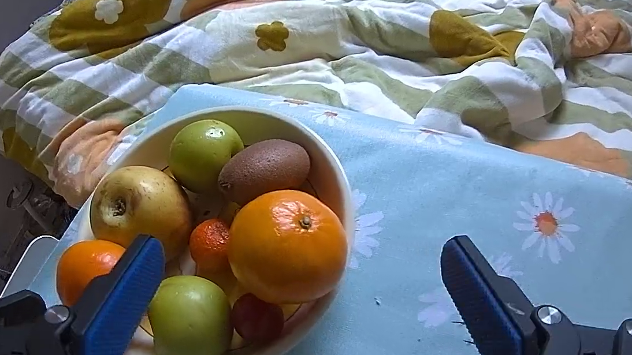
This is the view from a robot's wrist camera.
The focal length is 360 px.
### Which side of the kiwi is the inner side, facing the yellow apple, in the image, right or left?
a. left
b. right
a.

### If a robot misplaced the kiwi onto the small orange at x=85, y=260's location, which direction in the image fixes it, left or right?
a. left
b. right
b.

### After trading the spots of the yellow apple and the large orange at x=287, y=244, which way would the yellow apple have moved in the picture, left or right?
a. left
b. right
b.

### Reading the picture as a north-up map, is the large orange at x=287, y=244 further north than the kiwi?
a. no
b. yes
a.

### Suppose a toy car drives from the small orange at x=85, y=260 straight to the photo's right side. Does it have to cross the middle of the photo?
a. yes
b. no
a.

### Plotting raw top-origin pixel (x, y) centers on a standard y-up chart, which point sits nearer the chart's top, the kiwi or the large orange at x=287, y=244?
a. the large orange
b. the kiwi
a.

